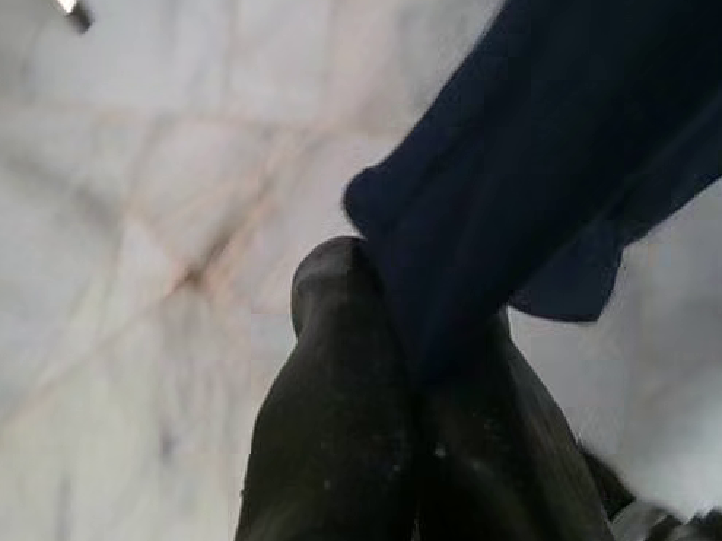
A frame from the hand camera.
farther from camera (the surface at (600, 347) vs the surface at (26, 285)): The surface at (26, 285)
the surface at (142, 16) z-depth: 842 mm
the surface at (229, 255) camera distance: 767 mm
